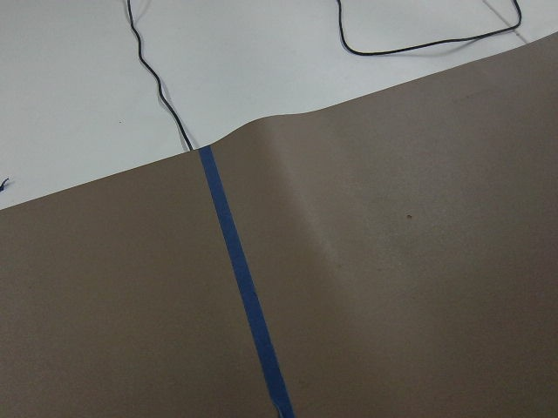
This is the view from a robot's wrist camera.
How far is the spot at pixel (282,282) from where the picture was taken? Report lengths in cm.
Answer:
26.6 centimetres
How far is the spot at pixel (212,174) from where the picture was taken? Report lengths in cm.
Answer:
31.4 centimetres
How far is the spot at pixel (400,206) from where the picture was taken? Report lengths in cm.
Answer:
28.7 centimetres
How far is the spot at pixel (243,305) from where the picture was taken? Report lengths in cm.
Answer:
26.2 centimetres
